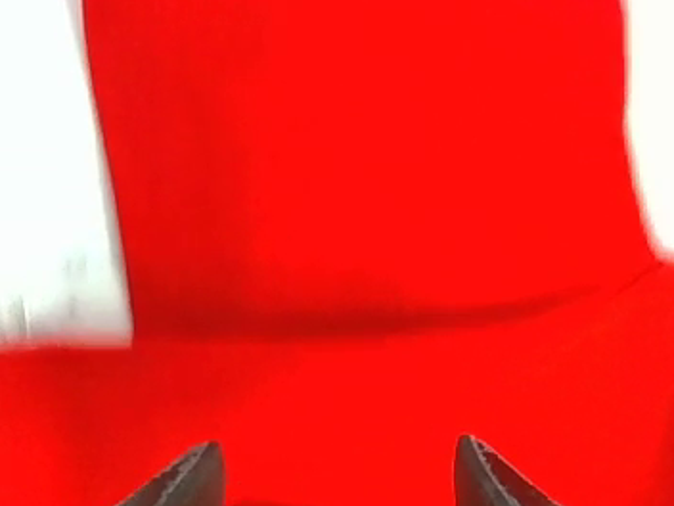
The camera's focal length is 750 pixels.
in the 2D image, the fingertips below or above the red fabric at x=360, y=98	below
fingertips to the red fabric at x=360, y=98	12 centimetres
